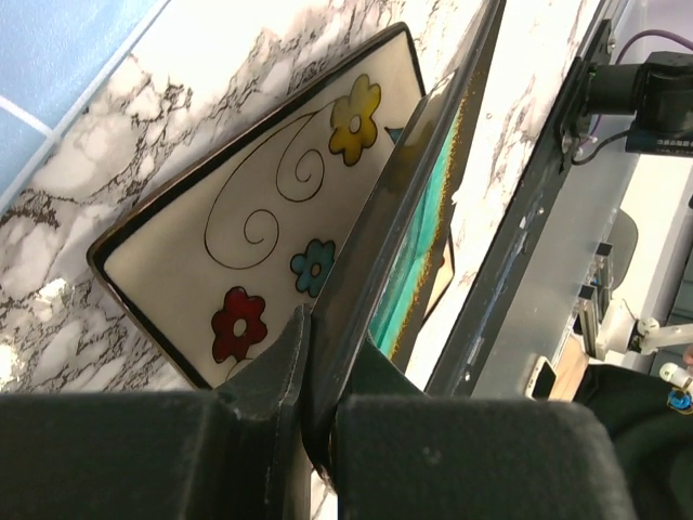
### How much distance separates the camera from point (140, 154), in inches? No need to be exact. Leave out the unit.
7

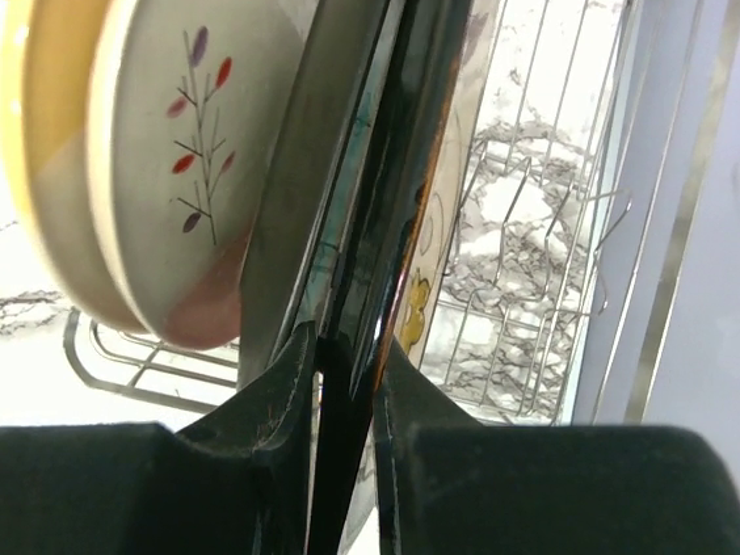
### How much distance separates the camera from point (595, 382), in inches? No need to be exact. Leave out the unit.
17

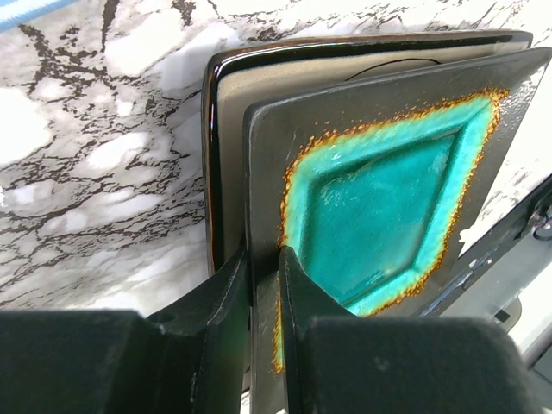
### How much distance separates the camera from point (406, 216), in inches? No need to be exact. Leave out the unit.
8

